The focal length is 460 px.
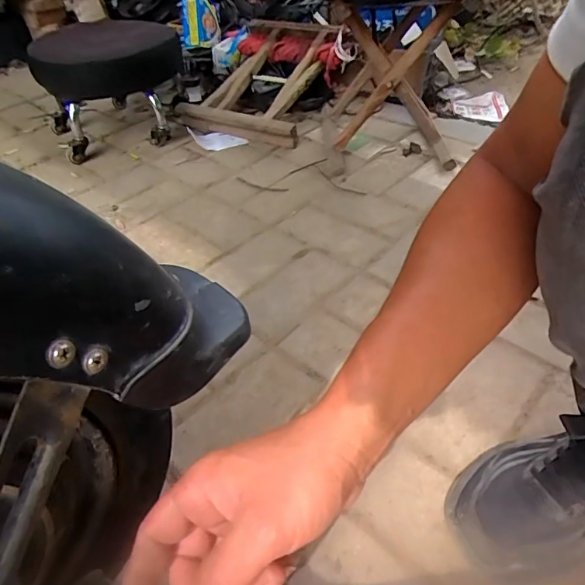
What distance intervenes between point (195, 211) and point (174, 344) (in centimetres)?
68.6

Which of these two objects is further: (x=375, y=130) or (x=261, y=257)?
(x=375, y=130)

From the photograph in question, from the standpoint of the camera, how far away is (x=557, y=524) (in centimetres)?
38.2

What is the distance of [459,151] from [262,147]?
42.8cm

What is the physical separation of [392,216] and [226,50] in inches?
32.30

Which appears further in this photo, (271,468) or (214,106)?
(214,106)

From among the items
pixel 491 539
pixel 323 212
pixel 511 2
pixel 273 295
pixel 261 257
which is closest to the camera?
pixel 491 539

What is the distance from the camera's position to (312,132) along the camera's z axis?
109.2 cm

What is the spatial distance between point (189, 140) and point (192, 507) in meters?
0.993

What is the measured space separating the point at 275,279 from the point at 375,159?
419 mm

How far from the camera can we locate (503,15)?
5.036ft

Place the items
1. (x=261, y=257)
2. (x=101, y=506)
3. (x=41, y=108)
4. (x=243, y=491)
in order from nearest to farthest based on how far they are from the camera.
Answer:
1. (x=243, y=491)
2. (x=101, y=506)
3. (x=261, y=257)
4. (x=41, y=108)

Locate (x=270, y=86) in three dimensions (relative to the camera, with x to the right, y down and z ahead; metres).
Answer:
(-0.056, -0.526, 1.171)

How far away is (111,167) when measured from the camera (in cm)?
102.2

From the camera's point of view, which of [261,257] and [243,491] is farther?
[261,257]

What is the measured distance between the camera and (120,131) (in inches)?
46.26

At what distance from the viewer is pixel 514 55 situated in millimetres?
1412

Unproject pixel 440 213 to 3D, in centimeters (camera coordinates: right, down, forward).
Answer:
(10.2, -5.4, 31.6)

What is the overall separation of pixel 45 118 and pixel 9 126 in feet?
0.301

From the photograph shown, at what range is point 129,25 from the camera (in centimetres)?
105.9

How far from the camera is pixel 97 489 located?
294 millimetres

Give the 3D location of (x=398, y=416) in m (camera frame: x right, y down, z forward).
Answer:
(0.060, 0.070, 0.259)

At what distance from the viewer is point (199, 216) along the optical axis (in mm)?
865
